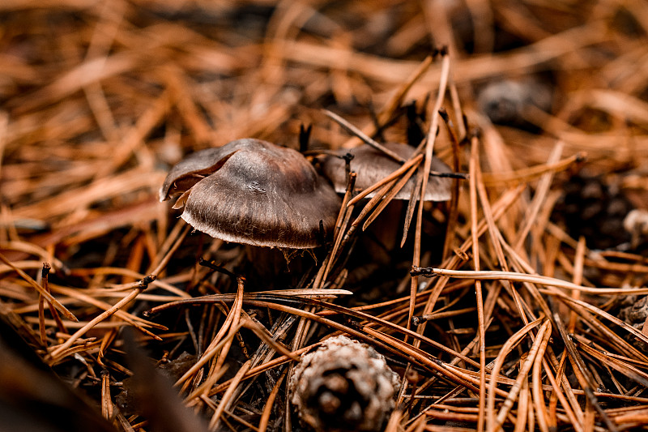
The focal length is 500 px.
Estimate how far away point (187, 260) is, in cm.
17.1
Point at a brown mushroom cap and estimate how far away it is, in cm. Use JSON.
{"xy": [253, 195], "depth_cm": 12.6}
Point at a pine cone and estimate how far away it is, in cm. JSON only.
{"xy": [343, 387], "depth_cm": 10.9}
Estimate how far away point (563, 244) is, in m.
0.183
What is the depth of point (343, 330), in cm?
13.1
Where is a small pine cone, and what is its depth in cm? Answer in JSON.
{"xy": [594, 211], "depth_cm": 17.9}
